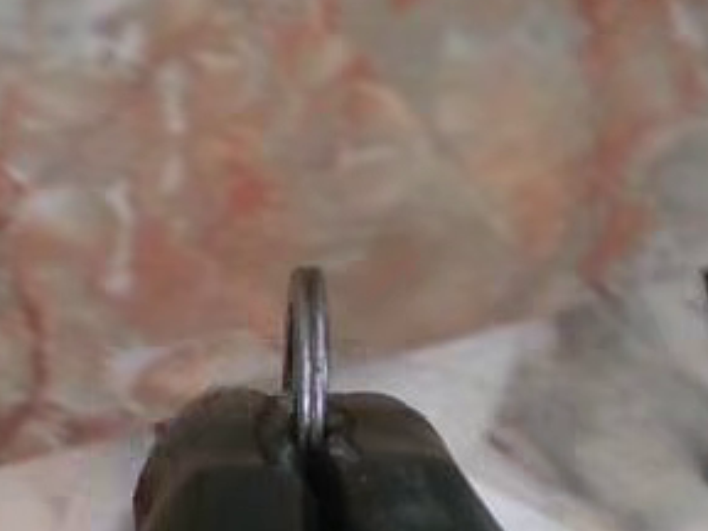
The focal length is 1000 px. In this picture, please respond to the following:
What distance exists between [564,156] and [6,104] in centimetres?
30.1

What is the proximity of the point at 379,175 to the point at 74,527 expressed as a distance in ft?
1.517

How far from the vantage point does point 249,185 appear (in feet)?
1.601

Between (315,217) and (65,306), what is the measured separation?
13.6cm

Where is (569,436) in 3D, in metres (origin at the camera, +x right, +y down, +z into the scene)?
(0.183, 0.150, 0.879)

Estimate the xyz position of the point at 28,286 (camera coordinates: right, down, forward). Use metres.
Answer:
(-0.161, 0.010, 0.477)

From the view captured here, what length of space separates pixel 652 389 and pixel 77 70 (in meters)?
0.660

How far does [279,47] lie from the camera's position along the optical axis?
44.2cm

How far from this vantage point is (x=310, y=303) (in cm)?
10.1

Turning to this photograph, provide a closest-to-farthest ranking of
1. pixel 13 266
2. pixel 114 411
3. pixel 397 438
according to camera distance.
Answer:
pixel 397 438, pixel 13 266, pixel 114 411

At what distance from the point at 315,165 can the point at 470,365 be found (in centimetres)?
46.5

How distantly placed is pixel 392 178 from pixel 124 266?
0.473 ft

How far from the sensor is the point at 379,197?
0.530 meters

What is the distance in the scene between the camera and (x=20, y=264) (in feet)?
1.526

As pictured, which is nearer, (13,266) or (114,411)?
(13,266)

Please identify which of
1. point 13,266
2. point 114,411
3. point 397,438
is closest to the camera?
point 397,438

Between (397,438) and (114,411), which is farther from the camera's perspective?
(114,411)

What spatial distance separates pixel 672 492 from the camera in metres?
0.852

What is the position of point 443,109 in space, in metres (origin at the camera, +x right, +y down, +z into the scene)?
(0.041, -0.075, 0.505)

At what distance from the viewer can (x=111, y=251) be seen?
1.579ft

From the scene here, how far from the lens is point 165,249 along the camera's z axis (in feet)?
1.627

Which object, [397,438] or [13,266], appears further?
[13,266]

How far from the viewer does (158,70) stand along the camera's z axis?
424 mm
